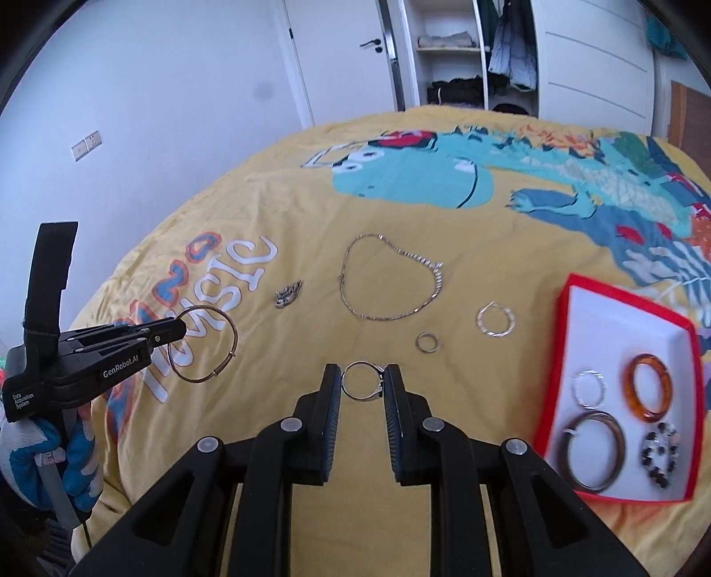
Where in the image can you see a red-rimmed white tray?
(622,329)

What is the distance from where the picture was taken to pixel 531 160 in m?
0.481

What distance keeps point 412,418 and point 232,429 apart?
20.3 centimetres

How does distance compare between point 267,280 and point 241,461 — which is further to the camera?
point 267,280

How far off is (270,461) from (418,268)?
0.279 meters

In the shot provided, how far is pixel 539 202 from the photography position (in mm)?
363

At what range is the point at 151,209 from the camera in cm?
112.7

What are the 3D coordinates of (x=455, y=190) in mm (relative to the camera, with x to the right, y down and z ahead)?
(161, -193, 423)

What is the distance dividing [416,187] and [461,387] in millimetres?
359

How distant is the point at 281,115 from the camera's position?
1807mm

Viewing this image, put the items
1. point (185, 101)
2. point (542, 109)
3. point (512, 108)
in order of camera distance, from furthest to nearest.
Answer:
point (512, 108), point (185, 101), point (542, 109)

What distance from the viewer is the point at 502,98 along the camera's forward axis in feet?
4.134

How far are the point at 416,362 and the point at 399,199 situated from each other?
0.288 metres

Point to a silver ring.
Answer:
[362, 382]

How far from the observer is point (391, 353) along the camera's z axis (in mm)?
248

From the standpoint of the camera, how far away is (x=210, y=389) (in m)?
0.245

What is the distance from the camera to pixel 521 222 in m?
0.335

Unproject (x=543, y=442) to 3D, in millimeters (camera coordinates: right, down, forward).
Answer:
(130, 100, 145)

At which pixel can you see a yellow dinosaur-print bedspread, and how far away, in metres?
[252,392], 0.240 metres

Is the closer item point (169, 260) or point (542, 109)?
point (169, 260)
